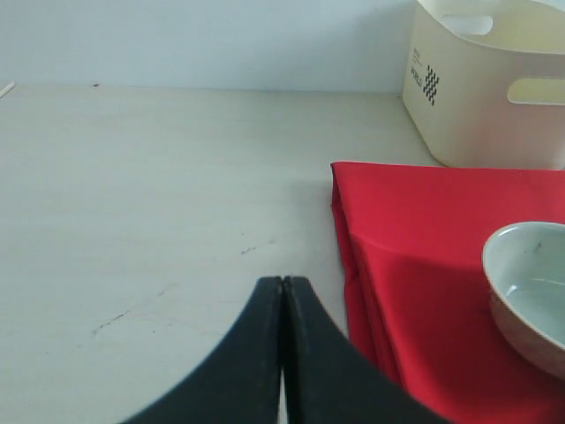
At what distance from the camera does pixel <268, 362> appear?

About 7.6 cm

Now find how far pixel <460, 397> is from pixel <438, 215>.

About 15.9 cm

How far does the camera sit from pixel <491, 162>?

About 46.2 cm

I want to know how far pixel <124, 26> is from the camera.

About 59.3 cm

Give an estimate of the distance between pixel <124, 26> and pixel <491, 162>.

About 49.1 cm

